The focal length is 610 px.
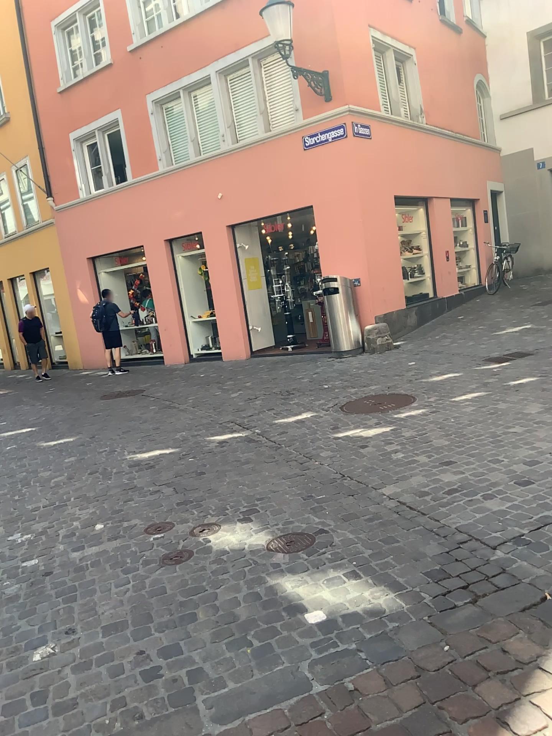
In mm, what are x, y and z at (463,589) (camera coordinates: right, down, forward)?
(750, 903, 2480)

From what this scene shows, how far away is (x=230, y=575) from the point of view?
2852mm

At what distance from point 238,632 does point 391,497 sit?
1467mm

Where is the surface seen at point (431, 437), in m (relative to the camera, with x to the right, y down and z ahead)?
(1.16, 0.53, 4.61)

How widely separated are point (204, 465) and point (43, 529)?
1.31 meters

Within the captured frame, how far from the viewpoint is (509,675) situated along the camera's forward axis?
1.95m

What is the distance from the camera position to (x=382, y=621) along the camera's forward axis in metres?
2.33

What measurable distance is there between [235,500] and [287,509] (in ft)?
1.39

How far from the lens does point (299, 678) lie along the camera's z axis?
81.1 inches

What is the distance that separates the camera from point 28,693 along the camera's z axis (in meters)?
2.22

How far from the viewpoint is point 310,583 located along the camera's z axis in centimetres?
268

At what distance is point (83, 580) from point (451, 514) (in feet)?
6.22

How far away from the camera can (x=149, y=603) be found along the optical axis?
106 inches

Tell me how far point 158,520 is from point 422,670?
2.06 metres

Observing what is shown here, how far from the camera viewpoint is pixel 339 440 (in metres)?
4.91

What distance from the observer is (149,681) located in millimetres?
2158

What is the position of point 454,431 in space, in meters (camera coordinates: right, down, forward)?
(1.34, 0.50, 4.65)
